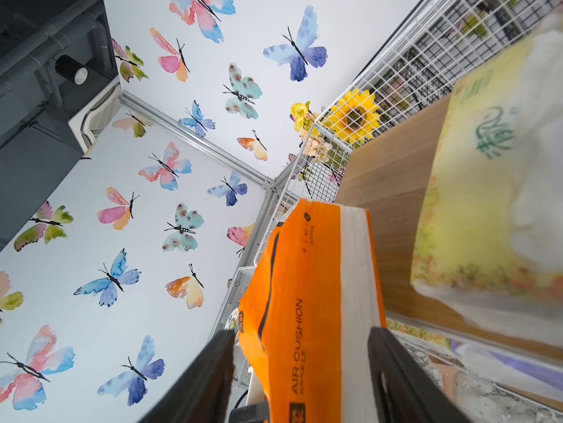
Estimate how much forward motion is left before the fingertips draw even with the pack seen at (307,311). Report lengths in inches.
0.9 inches.
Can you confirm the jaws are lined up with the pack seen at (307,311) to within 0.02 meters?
Yes.
